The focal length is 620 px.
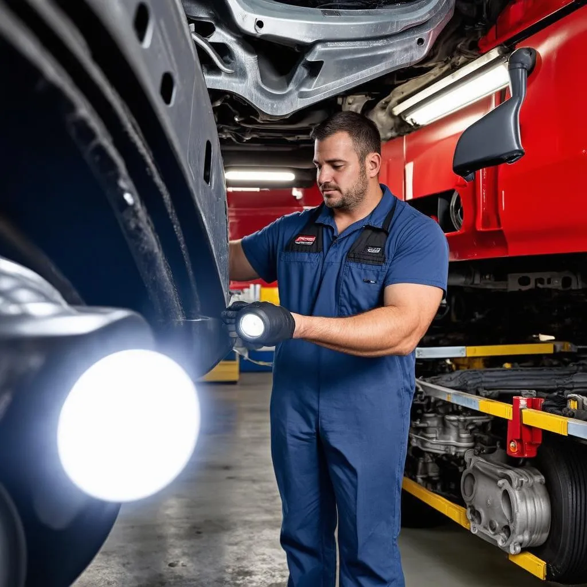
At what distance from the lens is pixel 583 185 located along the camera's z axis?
1.77 meters

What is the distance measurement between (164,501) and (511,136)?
2.60m

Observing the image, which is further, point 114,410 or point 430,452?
point 430,452

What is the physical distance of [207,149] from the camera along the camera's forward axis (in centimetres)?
91

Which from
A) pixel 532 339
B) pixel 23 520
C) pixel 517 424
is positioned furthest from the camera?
pixel 532 339

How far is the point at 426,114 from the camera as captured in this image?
250 centimetres

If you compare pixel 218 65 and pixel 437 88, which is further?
pixel 437 88

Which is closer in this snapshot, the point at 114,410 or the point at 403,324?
the point at 114,410

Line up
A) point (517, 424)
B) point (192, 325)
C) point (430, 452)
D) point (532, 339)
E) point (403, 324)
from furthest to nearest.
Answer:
point (532, 339) → point (430, 452) → point (517, 424) → point (403, 324) → point (192, 325)

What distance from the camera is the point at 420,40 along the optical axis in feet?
6.79

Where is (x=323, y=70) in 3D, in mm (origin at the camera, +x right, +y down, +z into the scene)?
(94, -713, 1988)

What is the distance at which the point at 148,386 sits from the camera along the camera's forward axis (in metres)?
0.56

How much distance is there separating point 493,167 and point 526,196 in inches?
8.4

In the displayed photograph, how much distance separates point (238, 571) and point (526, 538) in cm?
111

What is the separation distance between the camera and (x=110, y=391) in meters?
0.54

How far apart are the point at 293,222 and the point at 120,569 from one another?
1564mm

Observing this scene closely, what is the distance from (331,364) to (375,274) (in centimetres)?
30

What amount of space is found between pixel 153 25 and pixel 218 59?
1.31 m

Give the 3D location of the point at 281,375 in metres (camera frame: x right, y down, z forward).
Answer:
(-0.04, 0.26, 1.99)

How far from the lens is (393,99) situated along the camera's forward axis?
2.58 metres

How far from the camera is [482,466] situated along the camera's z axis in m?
2.38

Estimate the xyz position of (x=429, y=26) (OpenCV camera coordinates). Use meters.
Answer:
(0.45, -0.89, 2.07)

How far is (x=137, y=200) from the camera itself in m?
0.69
